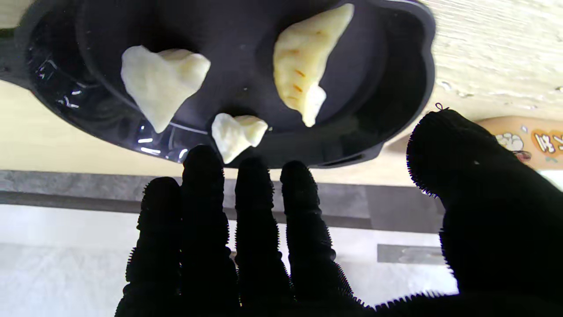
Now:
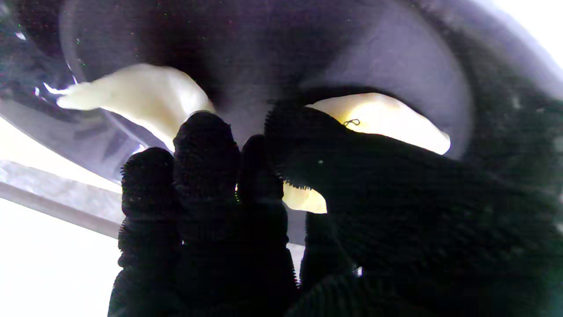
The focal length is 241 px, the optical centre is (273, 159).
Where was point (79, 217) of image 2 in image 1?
[95, 203]
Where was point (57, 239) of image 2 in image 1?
[82, 226]
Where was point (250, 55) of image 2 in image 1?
[222, 15]
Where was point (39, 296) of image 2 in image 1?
[86, 274]
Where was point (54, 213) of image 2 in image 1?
[70, 205]
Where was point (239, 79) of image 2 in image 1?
[217, 36]
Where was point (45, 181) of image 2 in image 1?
[51, 180]
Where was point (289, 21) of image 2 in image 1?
out of view
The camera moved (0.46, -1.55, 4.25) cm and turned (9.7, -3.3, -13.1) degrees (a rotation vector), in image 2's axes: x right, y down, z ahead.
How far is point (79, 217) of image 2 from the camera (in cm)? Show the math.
Same point in image 1: (95, 203)
Lens distortion: small
Corrected for the turn = (95, 203) rotated by (-9.7, 3.3, 13.1) degrees = (101, 203)
Parallax in x = 101 − 79 = 22 px
Pixels from centre = 101 − 273 = -172 px
Depth = (focal length × move right − pixels from centre × move ahead) ÷ parallax = (241 × 0.46 − (-172) × 4.25) ÷ 22 = (110.86 − (-731)) ÷ 22 = 841.86 ÷ 22 = 38.3 cm
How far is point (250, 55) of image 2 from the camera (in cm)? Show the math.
Same point in image 1: (222, 15)
Lens distortion: small
Corrected for the turn = (222, 15) rotated by (-9.7, 3.3, 13.1) degrees = (266, 61)
Parallax in x = 266 − 250 = 16 px
Pixels from centre = 266 − 273 = -7 px
Depth = (focal length × move right − pixels from centre × move ahead) ÷ parallax = (241 × 0.46 − (-7) × 4.25) ÷ 16 = (110.86 − (-29.75)) ÷ 16 = 140.61 ÷ 16 = 8.8 cm
